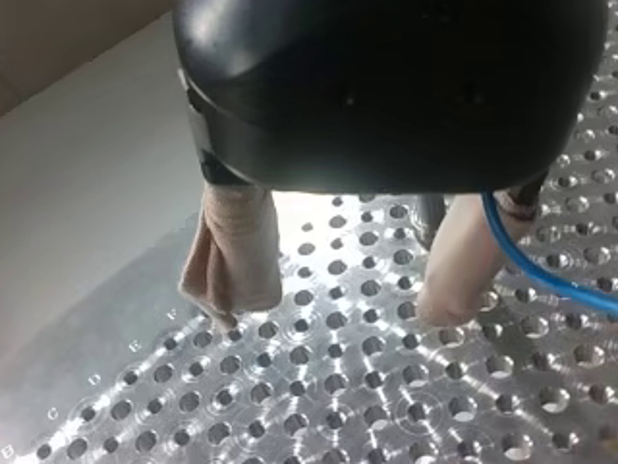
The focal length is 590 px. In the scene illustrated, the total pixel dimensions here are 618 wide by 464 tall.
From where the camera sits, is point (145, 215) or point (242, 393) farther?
point (145, 215)

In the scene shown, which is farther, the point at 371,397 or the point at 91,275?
the point at 91,275

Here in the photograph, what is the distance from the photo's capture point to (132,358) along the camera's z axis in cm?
24.6

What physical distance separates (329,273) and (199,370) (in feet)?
0.216

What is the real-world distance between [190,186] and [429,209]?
135.9 cm

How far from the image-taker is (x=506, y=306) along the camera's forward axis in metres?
0.213

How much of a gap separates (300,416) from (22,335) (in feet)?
4.204

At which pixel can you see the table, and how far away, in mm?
(371, 385), 205 mm

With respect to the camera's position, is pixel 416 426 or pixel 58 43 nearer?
pixel 416 426

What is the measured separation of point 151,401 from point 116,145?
167.4 cm

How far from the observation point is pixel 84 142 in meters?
1.852

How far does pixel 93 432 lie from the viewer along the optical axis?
225mm

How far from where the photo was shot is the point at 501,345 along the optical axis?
0.202 meters

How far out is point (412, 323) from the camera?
0.219 metres

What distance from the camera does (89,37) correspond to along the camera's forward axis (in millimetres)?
2279

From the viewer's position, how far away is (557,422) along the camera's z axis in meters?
0.178

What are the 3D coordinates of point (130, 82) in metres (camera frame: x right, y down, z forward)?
(-0.618, -0.517, 2.071)

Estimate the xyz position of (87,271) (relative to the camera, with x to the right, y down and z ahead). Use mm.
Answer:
(-525, 95, 1410)
